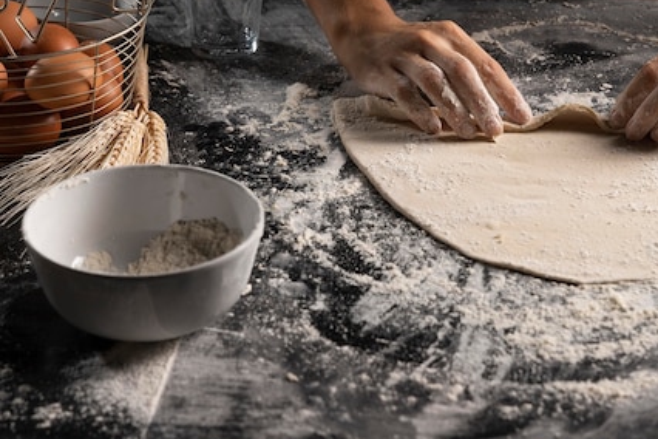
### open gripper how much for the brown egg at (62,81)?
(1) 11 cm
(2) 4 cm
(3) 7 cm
2

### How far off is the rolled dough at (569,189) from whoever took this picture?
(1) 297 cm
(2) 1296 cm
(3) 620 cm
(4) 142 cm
4

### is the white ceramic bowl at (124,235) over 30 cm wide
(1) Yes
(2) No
2

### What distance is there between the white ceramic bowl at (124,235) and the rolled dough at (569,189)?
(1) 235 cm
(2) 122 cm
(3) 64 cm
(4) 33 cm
4

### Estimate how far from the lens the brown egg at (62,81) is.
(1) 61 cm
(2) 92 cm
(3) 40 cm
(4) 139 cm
4

